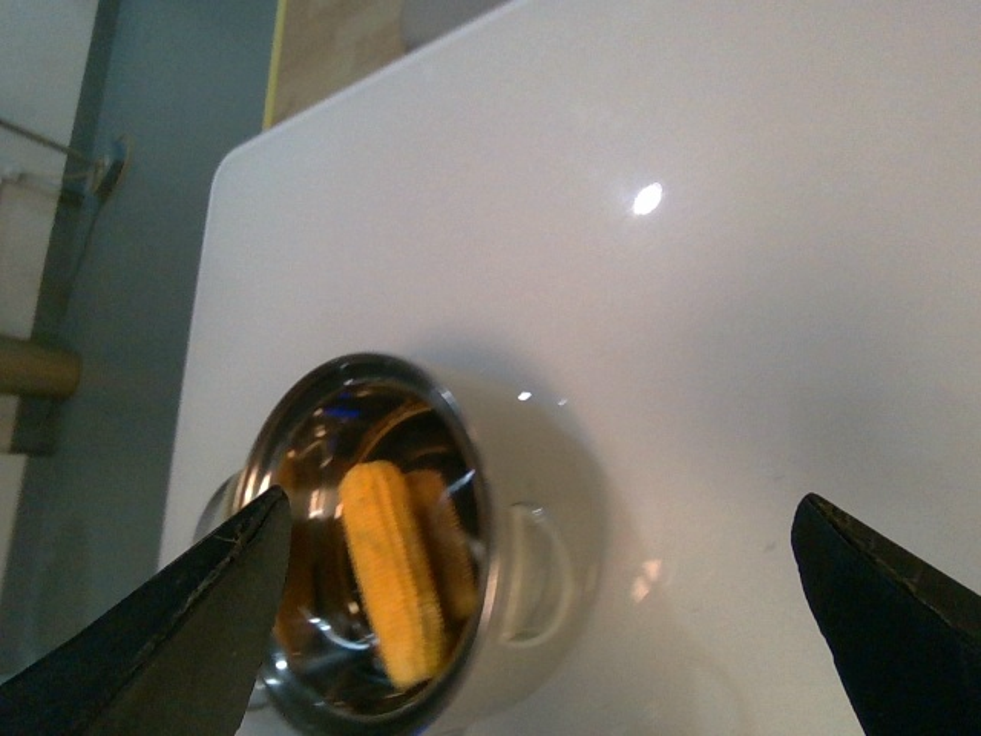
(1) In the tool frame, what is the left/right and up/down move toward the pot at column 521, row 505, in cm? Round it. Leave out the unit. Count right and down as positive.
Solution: (1, 18)
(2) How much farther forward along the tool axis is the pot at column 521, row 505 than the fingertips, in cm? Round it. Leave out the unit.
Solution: 20
